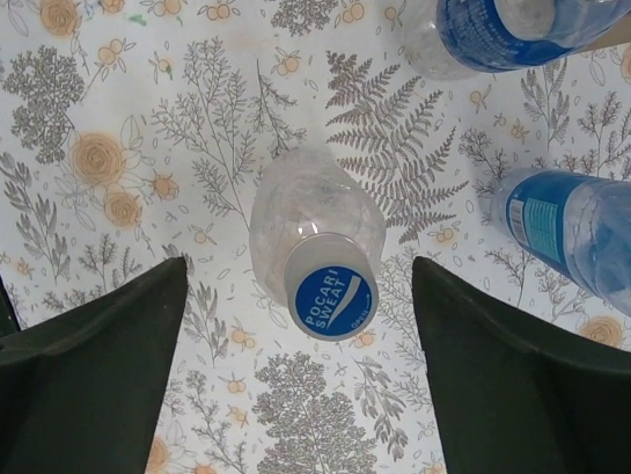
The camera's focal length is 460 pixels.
If the label at (334, 296) is towed to the left on screen, is it being pulled toward the labelled bottle at (601, 232)?
no
If the labelled bottle at (601, 232) started tipping sideways toward the label at (334, 296), which side of the labelled bottle at (601, 232), right or left as the camera sees it, would need a brace?
left
